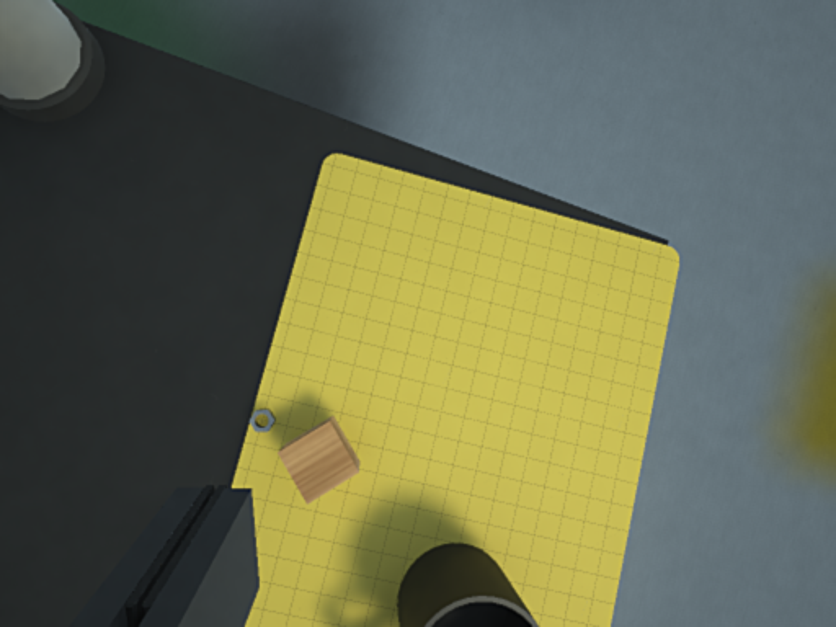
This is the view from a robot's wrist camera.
Along the tool's pointing axis, how far past the tip is the block? Report lengths in m. A rough figure will do. Answer: 0.24
What is the remaining forward travel for the fingers to reach the nut? Report lengths in m. A rough figure will do. Answer: 0.28
Which way is the spot at pixel [613, 596] from the fingertips, left or right, and how far? Report lengths in m. A rough figure will do. Answer: right: 0.19
Is 0.2 metres more than the distance from the fingertips to the spot at pixel [149, 330]? (yes/no) Answer: no
How far away along the pointing direction is the spot at pixel [144, 342] from the gripper fingertips? Report lengths in m. A rough figure will do. Answer: 0.30
gripper pushed 0.4 metres where it points... still short of the spot at pixel [613, 596]? (yes/no) Answer: no
